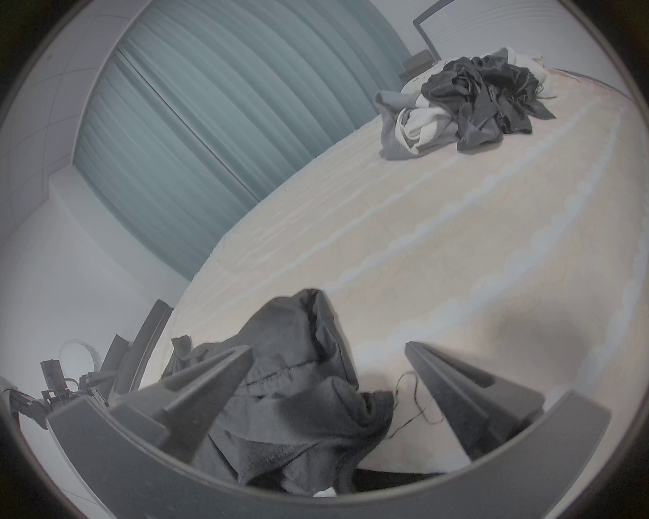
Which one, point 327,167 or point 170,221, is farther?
point 170,221

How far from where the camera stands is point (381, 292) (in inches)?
5.17

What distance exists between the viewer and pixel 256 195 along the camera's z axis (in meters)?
1.432

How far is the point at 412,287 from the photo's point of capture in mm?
117

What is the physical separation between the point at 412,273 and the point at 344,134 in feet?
4.622

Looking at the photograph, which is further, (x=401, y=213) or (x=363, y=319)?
(x=401, y=213)

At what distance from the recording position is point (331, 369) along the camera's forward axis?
0.349 ft

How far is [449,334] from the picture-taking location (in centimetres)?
8.3

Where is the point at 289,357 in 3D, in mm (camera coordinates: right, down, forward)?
(-27, 77, 126)

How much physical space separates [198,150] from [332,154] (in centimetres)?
124.5

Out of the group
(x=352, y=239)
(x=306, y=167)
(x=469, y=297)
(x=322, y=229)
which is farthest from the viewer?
(x=306, y=167)

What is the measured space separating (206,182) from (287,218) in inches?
56.54

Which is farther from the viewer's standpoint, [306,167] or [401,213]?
[306,167]

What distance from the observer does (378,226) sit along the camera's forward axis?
0.185 metres

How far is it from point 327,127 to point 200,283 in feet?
4.291

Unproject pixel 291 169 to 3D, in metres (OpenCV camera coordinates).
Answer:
(-0.258, -0.733, 1.312)

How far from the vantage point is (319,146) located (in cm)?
120.5

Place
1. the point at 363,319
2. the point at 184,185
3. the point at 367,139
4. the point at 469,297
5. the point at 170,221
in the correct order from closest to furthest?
the point at 469,297, the point at 363,319, the point at 367,139, the point at 184,185, the point at 170,221

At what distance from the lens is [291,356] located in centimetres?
12.7

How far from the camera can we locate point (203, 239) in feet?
5.552

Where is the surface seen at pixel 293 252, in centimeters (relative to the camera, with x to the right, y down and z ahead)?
(-4.7, -1.2, 27.1)

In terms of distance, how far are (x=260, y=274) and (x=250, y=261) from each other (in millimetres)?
109

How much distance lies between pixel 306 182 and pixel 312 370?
1.937ft
